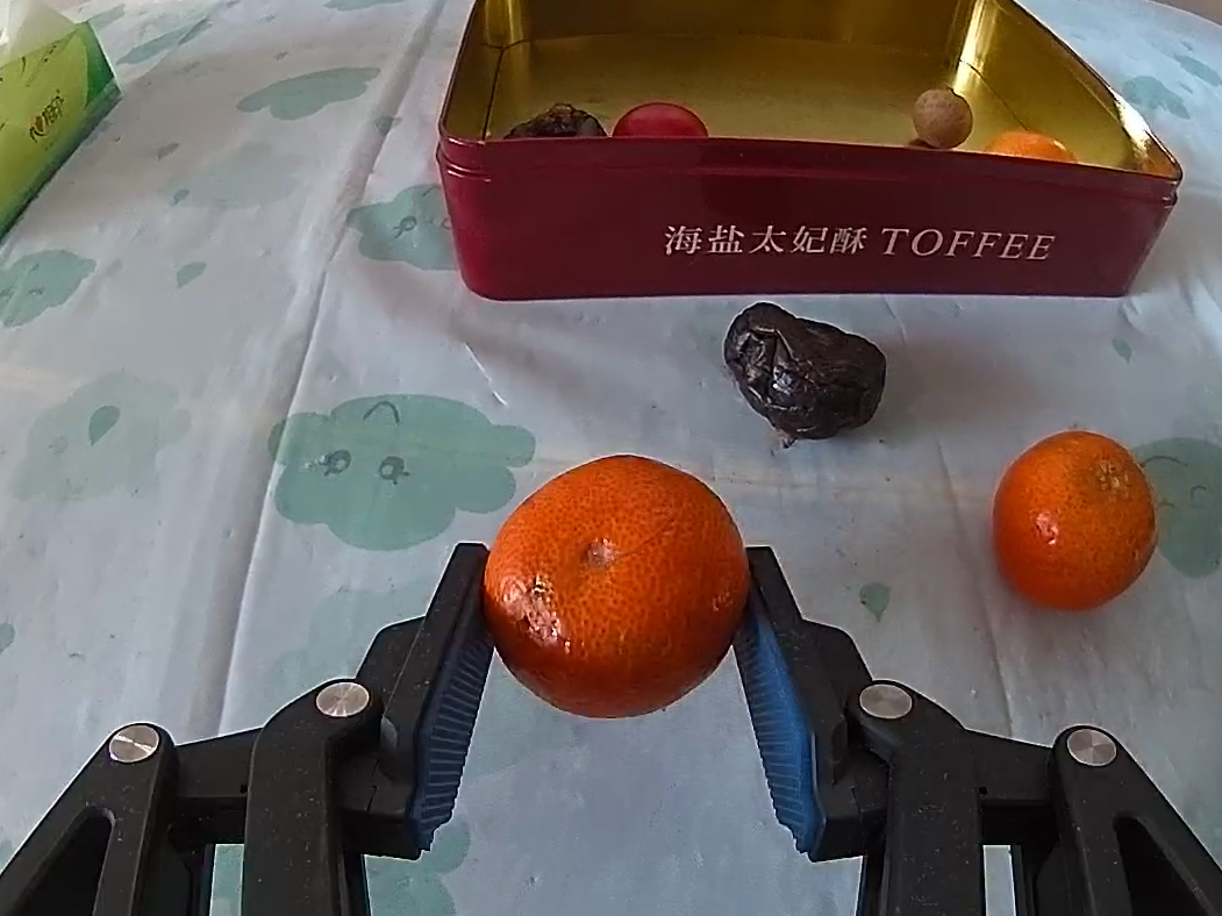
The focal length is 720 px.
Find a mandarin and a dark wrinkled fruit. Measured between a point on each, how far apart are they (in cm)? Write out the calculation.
Mandarin: pixel (616, 573), depth ≈ 9.6 cm
Dark wrinkled fruit: pixel (810, 379), depth ≈ 14.8 cm
Gap across the image ≈ 4.9 cm
Depth gap = 14.8 − 9.6 = 5.2 cm
Distance = √(gap across the image² + depth gap²) = √(4.9² + 5.2²) = 7.1 cm
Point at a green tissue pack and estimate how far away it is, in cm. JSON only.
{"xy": [28, 85], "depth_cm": 24.5}
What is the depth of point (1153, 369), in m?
0.184
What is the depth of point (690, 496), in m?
0.106
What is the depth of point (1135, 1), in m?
0.438
